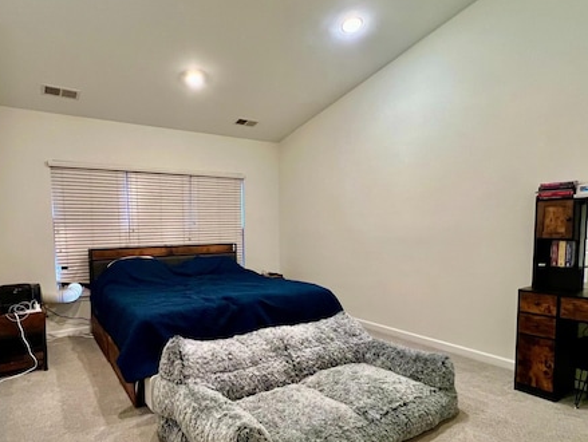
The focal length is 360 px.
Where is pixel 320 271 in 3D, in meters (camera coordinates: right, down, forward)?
(0.34, 0.71, 4.95)

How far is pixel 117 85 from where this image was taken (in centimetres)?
357

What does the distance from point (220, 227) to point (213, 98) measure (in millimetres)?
1748

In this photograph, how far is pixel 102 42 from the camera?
3.00 m

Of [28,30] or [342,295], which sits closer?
[28,30]

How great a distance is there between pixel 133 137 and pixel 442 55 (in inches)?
136

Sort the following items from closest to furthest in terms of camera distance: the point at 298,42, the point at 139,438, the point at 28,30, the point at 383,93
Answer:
the point at 139,438, the point at 28,30, the point at 298,42, the point at 383,93

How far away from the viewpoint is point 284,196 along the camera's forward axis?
5.56 metres

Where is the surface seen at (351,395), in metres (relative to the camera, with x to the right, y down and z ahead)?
(0.33, 1.04, 2.08)

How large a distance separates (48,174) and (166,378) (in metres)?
3.08

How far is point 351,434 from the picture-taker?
177 cm

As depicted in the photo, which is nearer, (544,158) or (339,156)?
(544,158)

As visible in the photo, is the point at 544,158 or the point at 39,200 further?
the point at 39,200

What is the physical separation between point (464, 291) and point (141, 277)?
324 centimetres

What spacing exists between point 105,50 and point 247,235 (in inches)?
116

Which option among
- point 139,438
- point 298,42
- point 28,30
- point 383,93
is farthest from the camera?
point 383,93

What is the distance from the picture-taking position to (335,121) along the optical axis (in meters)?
4.71

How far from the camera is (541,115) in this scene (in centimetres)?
309

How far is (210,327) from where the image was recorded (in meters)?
2.55

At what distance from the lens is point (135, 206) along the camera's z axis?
4.37 meters

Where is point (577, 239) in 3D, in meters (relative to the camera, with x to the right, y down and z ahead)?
(1.99, 0.15, 2.77)

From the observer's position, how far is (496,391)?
2.71m

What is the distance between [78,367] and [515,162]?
4.10 metres
